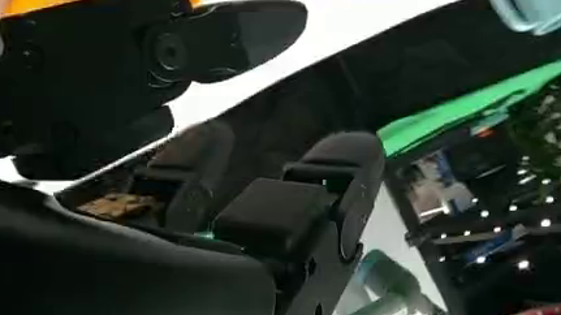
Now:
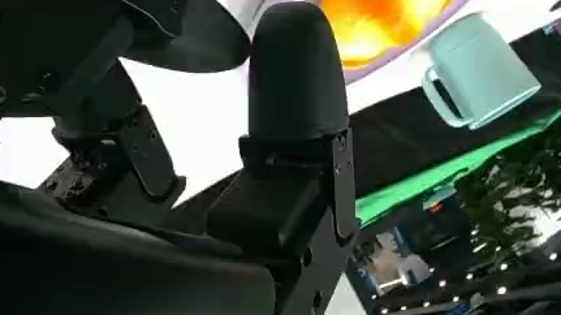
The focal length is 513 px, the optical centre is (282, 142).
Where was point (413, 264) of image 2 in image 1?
[456, 193]
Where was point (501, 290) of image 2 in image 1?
[545, 223]
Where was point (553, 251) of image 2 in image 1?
out of view
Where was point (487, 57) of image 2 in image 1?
out of view
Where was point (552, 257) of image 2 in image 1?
out of view
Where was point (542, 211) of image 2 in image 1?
out of view
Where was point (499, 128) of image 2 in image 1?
out of view
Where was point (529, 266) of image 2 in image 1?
out of view
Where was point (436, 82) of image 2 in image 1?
out of view
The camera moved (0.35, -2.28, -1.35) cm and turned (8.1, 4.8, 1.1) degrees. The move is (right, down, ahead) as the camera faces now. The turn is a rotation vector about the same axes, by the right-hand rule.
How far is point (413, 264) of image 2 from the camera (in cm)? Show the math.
Same point in image 1: (456, 193)
Lens distortion: small
With the camera's turn undone = (456, 193) rotated by (-8.1, -4.8, -1.1) degrees = (414, 263)
Disparity in x = 414 - 413 = 1 px, too small to triangulate
Depth by eye ~ 400.8 cm
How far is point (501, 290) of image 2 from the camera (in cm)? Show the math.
Same point in image 1: (545, 223)
Lens distortion: small
With the camera's turn undone = (545, 223) rotated by (-8.1, -4.8, -1.1) degrees = (502, 290)
Disparity in x = 502 - 501 = 1 px, too small to triangulate
Depth by eye ~ 447.8 cm
